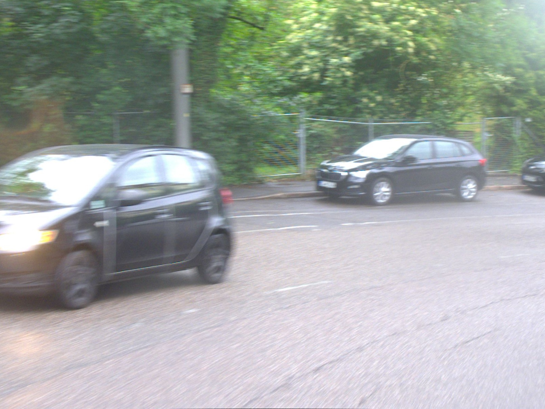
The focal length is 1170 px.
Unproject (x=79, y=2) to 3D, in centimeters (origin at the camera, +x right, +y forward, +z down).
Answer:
(-446, 2690, -462)

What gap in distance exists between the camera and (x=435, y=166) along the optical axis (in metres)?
25.8

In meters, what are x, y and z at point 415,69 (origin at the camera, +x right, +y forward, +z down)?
(3.96, 32.26, -3.70)

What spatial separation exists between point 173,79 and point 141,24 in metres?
1.42

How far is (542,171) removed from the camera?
28790 mm

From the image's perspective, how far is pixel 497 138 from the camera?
121ft

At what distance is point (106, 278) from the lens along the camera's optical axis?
1130 cm

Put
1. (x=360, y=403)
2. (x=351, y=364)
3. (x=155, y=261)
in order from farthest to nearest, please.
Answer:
(x=155, y=261) → (x=351, y=364) → (x=360, y=403)

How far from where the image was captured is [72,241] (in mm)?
10954

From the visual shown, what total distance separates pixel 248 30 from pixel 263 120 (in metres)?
3.32

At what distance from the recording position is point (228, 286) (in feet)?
41.8

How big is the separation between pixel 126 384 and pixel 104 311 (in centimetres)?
329

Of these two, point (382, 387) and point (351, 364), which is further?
point (351, 364)

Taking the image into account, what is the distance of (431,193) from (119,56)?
7905 millimetres

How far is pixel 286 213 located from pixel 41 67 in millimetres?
8652

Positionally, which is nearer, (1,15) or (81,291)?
(81,291)

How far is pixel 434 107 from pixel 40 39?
10795 millimetres

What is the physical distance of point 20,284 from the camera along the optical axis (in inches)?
423

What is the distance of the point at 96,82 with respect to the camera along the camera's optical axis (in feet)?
88.7

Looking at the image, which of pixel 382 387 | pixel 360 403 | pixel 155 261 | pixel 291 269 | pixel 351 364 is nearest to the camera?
pixel 360 403

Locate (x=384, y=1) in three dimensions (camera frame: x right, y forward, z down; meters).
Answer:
(3.12, 32.49, -5.61)

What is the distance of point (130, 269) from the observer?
11567 millimetres
